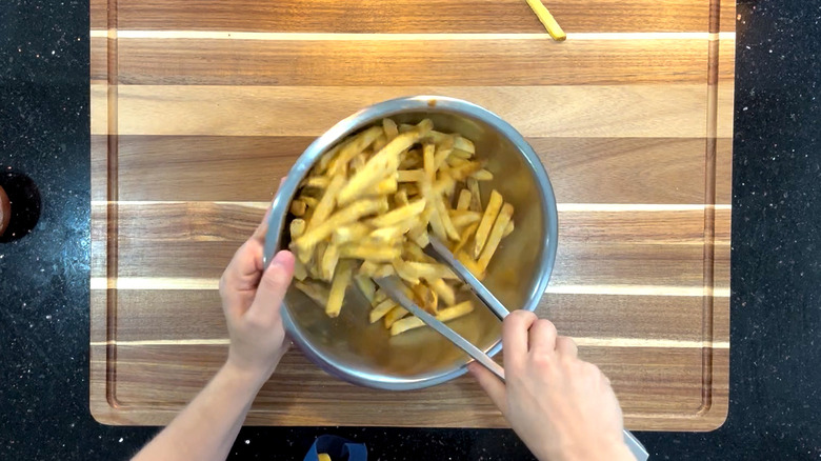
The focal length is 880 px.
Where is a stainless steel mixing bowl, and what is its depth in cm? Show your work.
Pixel: (502, 277)
Endpoints: (338, 376), (519, 134)
Size in pixels = √((519 - 338)² + (376 - 134)²) = 302 px
Physical size ≈ 26.5 cm
Distance = focal length × physical size / size in pixels = 880 × 26.5 / 302 = 77.2 cm
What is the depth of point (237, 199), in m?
0.836
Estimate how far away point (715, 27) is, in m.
0.828
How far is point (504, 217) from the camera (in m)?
0.768
